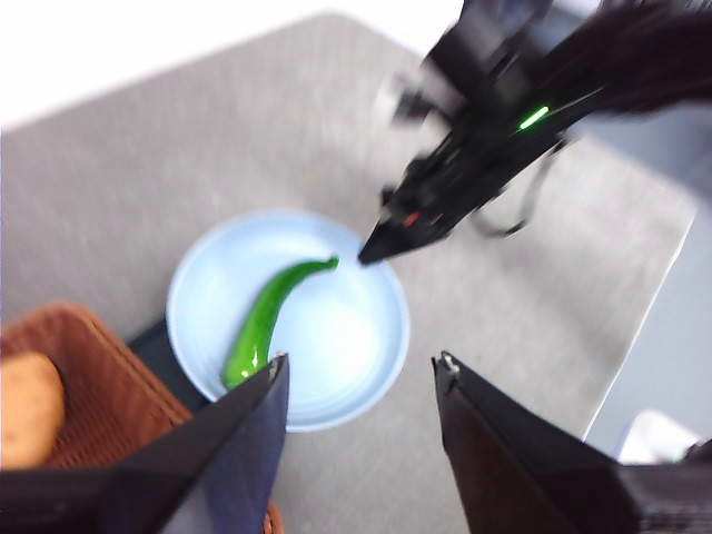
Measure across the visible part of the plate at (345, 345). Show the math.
Actual size ~ 24.0 cm
Edge pixels: (176, 271), (403, 362)
Size in pixels = sqrt((403 - 176)**2 + (362 - 271)**2) = 245 px
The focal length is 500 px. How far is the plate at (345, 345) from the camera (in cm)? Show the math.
Distance = focal length * actual size / size in pixels = 500 * 24.0 / 245 = 49.0 cm
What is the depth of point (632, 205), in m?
0.785
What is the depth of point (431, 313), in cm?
58.4
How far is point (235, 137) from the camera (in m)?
0.729
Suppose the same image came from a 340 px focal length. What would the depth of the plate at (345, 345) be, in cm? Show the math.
Distance = focal length * actual size / size in pixels = 340 * 24.0 / 245 = 33.3 cm
